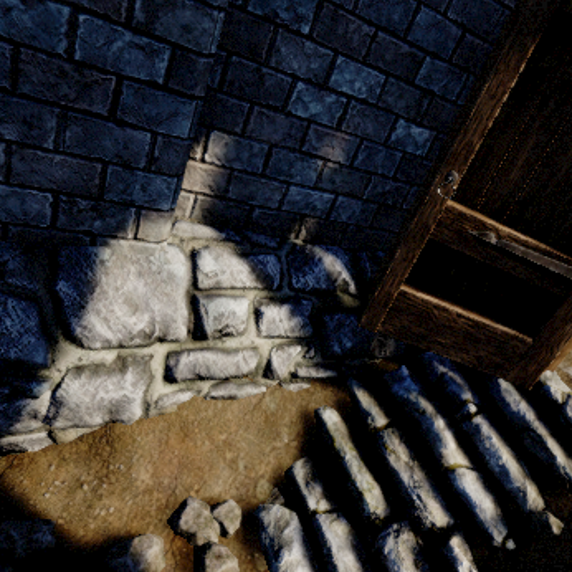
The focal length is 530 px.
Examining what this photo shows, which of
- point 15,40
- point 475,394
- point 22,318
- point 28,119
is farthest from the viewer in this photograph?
point 475,394

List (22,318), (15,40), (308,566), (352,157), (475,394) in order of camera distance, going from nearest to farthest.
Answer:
(15,40)
(22,318)
(308,566)
(352,157)
(475,394)

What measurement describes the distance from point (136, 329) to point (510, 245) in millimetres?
2147

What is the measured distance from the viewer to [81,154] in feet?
8.39

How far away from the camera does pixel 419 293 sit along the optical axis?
10.7 feet

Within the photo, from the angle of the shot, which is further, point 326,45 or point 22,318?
point 326,45

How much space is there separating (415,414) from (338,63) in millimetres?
2229

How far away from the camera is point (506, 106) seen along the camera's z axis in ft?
9.26

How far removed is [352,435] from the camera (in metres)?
3.56

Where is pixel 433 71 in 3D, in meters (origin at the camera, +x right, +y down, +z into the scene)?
(0.91, -1.26, 3.37)

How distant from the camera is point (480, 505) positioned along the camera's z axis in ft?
10.1

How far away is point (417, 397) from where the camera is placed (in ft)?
12.0

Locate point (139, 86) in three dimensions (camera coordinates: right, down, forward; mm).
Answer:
(-606, -818, 2498)

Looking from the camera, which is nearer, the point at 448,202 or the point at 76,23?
the point at 76,23

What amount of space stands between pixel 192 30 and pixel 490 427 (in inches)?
115

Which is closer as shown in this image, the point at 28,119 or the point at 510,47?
the point at 28,119

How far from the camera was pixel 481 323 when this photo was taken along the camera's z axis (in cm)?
330

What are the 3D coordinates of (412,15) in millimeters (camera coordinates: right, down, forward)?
(708, -1447, 3118)

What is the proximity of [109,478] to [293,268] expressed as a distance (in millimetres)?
1678

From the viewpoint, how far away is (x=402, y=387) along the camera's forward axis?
12.3ft

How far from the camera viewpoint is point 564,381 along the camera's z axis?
13.6 ft

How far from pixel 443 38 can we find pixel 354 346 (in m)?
1.95

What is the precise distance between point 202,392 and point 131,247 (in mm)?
949
